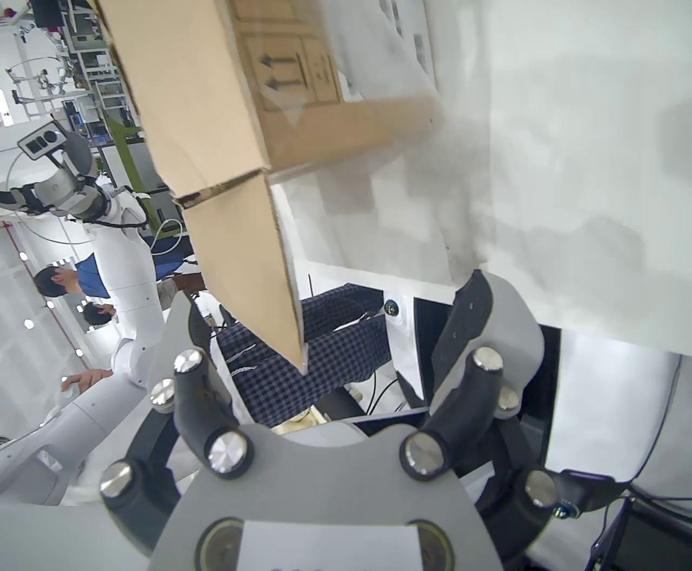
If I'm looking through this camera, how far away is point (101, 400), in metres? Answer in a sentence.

The distance between the lens and point (101, 400) is 0.468 m.

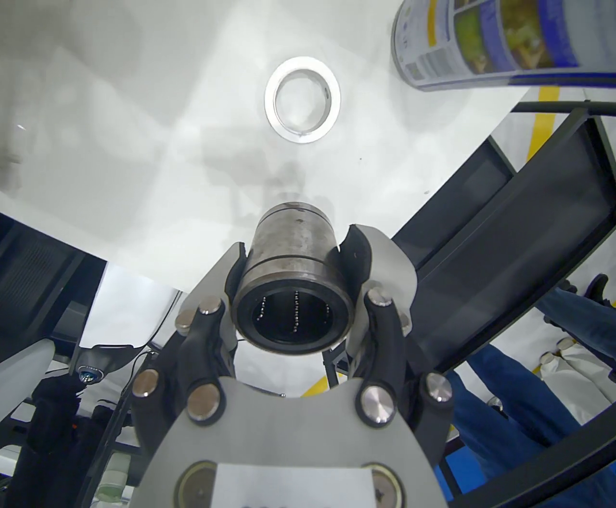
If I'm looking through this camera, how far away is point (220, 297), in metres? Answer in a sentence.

The distance between the lens and point (220, 297) is 0.090 m.

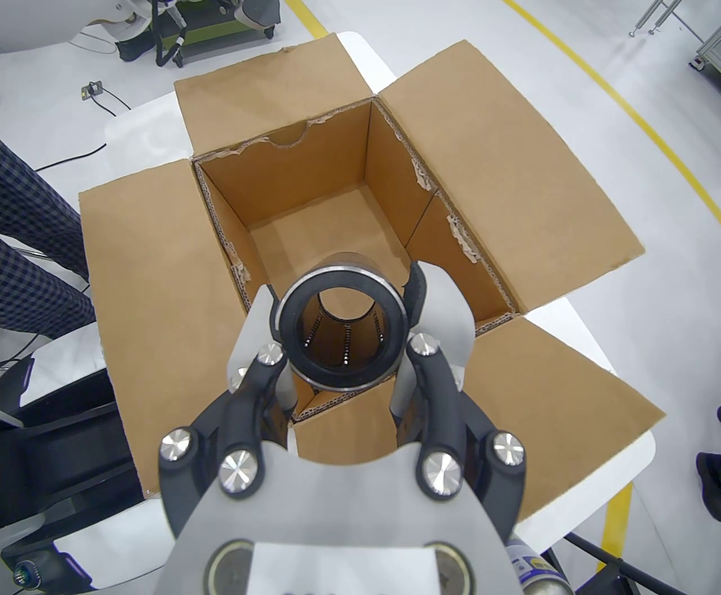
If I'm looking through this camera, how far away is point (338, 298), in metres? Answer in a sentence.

The distance between the lens and point (338, 298) is 0.403 m.

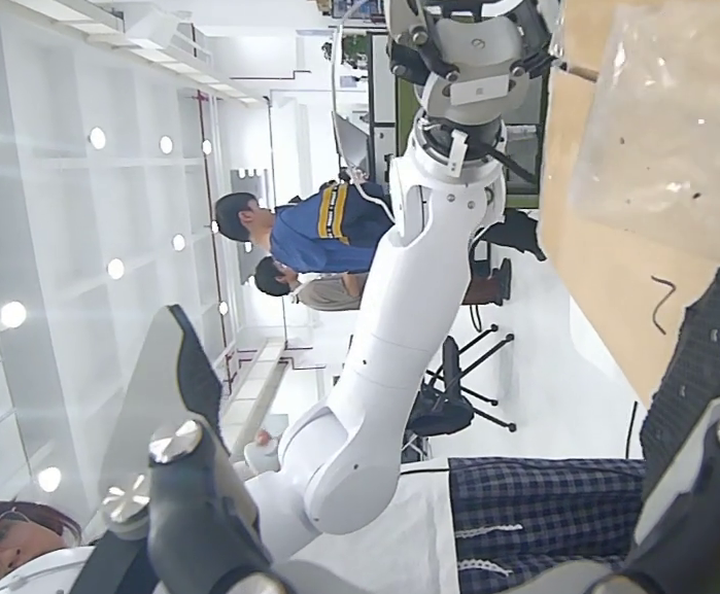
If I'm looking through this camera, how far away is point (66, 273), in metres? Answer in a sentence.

The distance between the lens and point (66, 273) is 4.961 m.

